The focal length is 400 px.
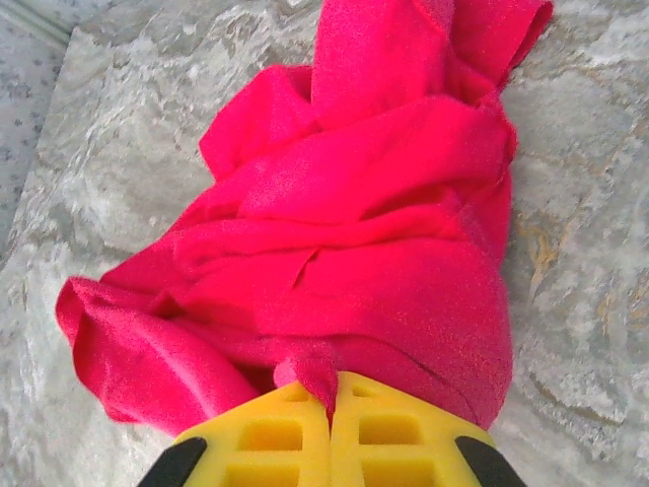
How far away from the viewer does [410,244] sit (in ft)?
0.60

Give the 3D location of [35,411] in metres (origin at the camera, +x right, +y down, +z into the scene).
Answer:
(-0.323, 0.186, 0.436)

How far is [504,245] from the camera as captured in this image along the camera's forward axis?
20.5cm

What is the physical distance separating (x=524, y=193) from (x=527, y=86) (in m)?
0.07

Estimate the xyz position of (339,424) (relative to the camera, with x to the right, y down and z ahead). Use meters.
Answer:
(0.002, 0.031, 0.068)

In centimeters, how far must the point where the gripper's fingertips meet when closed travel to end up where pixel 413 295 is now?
7.9

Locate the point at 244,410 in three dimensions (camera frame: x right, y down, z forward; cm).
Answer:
(-1.5, 3.1, 7.3)

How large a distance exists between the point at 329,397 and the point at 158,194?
1.263 feet

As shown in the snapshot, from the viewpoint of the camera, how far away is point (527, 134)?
0.751ft

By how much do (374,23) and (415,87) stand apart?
0.135 feet

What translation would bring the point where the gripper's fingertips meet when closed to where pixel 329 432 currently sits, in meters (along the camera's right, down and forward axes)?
(-0.001, -0.004, -0.028)

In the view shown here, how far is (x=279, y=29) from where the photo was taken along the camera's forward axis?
0.37 meters

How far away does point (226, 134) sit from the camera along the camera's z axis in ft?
0.93

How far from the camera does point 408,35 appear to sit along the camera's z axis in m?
0.21

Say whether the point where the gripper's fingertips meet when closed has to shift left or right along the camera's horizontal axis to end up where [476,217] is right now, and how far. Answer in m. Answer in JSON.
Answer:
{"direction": "right", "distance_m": 0.076}

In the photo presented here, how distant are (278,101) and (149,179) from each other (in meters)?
0.24

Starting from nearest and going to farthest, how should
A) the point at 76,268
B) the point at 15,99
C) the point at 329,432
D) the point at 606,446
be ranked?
the point at 329,432
the point at 606,446
the point at 76,268
the point at 15,99

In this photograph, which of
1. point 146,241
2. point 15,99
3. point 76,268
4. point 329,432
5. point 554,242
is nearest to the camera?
point 329,432

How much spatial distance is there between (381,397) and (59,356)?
0.48 meters

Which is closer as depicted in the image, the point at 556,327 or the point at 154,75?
the point at 556,327

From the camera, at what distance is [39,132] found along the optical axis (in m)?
0.69

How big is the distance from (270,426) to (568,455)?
0.18 meters

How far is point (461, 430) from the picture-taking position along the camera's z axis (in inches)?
2.55

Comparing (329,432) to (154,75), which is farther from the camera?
(154,75)

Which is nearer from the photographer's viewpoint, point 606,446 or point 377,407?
point 377,407

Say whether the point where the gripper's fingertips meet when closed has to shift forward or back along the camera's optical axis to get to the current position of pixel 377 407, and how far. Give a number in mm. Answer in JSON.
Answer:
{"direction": "back", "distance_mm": 20}

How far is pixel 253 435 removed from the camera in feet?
0.23
